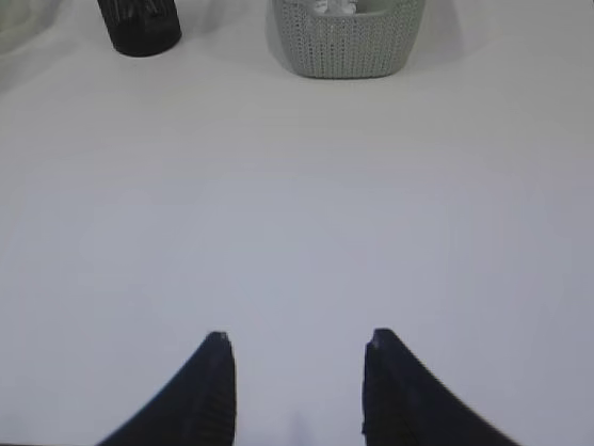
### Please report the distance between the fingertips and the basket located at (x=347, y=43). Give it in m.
The basket located at (x=347, y=43) sits 0.434m from the gripper's fingertips.

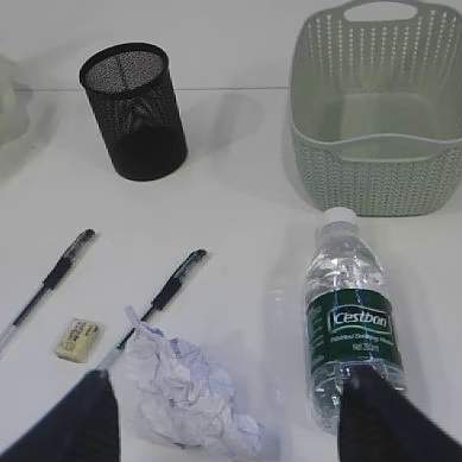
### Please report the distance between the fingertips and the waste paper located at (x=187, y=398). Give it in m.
The waste paper located at (x=187, y=398) sits 0.257m from the gripper's fingertips.

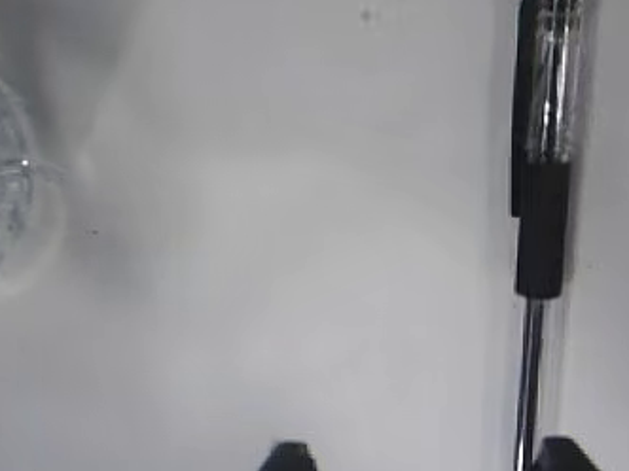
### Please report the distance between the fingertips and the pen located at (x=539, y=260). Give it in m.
The pen located at (x=539, y=260) sits 0.087m from the gripper's fingertips.

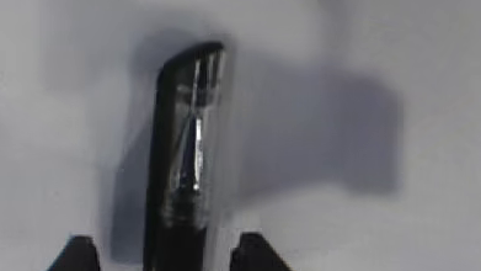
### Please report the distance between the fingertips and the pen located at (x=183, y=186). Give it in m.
The pen located at (x=183, y=186) sits 0.014m from the gripper's fingertips.

